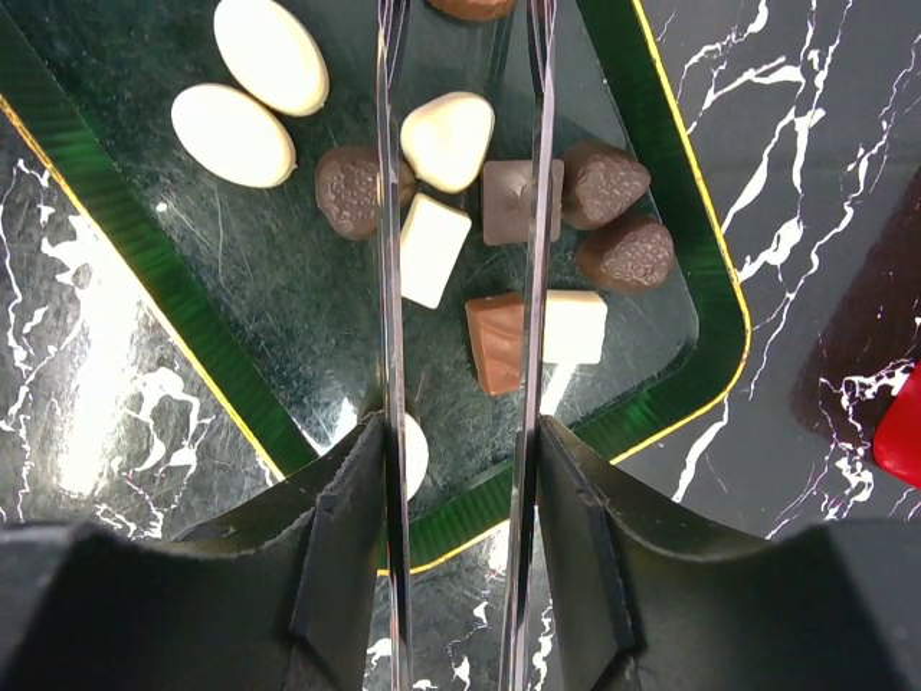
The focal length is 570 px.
* **TCP to the tray at (264, 295) along tool axis (millimeters):** 63
* **forward end effector travel left to the white square at (436, 229) (millimeters):** 74
* **required lateral move for the tray at (264, 295):** left
* **the white square at (436, 229) offset left or right of the jaws (millimeters; count right as positive):** -8
